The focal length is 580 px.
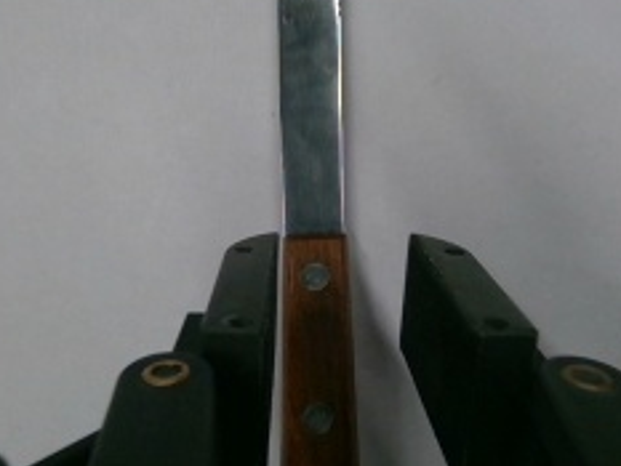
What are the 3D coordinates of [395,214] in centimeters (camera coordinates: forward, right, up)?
(12.7, 1.8, 0.4)

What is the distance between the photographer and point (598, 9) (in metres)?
0.137

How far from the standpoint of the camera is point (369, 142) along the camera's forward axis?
0.430 ft

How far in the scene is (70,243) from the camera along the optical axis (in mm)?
129

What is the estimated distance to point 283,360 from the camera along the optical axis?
0.302ft

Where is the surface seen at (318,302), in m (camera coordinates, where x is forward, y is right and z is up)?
(0.097, 0.001, -0.012)

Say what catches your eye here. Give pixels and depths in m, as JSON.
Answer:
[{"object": "brown wooden handle", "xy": [315, 368], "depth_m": 0.091}]

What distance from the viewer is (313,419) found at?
0.089 m

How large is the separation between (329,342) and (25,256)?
0.077 m

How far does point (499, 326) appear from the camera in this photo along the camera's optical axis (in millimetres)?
73

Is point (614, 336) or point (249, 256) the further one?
point (614, 336)

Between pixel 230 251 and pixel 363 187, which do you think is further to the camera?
pixel 363 187

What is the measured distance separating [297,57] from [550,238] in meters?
0.069

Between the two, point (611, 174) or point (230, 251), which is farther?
point (611, 174)

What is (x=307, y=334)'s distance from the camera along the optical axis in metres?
0.093

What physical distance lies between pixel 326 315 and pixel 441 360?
2.1 cm

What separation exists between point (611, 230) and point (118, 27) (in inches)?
4.84

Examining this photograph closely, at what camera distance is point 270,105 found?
0.441 ft
